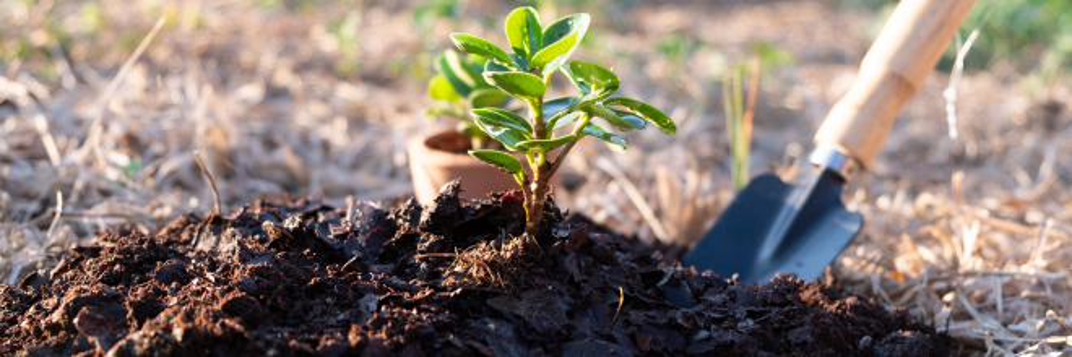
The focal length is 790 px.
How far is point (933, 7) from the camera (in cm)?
40.1
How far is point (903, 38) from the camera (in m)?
0.410
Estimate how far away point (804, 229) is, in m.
0.439
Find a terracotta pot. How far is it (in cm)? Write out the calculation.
Position in the image: (453, 166)
Opposite edges: (410, 161), (557, 184)
Span in the image = √((557 - 410)² + (184 - 161)²) = 149 px
Actual span ≈ 7.5 cm
Distance from the camera = focal length × actual span / span in the image = 790 × 7.5 / 149 = 39.8 cm
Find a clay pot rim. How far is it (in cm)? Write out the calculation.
Position in the image: (442, 154)
Opposite edges: (408, 145), (522, 156)
Span in the image = √((522 - 408)² + (156 - 145)²) = 115 px
Actual span ≈ 5.7 cm
Distance from the camera = focal length × actual span / span in the image = 790 × 5.7 / 115 = 39.2 cm
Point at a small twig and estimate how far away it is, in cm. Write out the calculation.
Position in the image: (108, 96)
Opposite edges: (80, 158), (161, 17)
Span in the image = √((161 - 80)² + (158 - 17)²) = 163 px
Actual span ≈ 9.8 cm
Distance from the camera = focal length × actual span / span in the image = 790 × 9.8 / 163 = 47.5 cm
